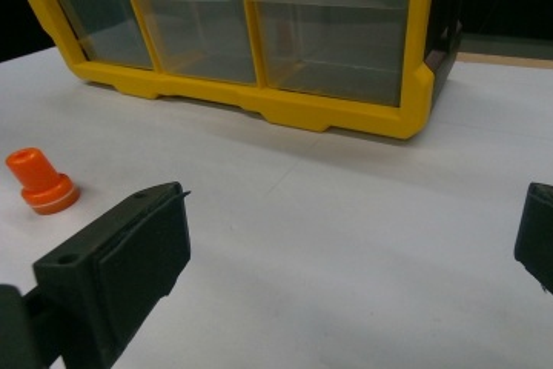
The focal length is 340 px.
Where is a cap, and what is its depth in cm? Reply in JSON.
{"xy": [39, 183], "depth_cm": 19.8}
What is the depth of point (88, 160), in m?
0.25
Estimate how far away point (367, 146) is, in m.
0.25
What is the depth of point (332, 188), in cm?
21.5
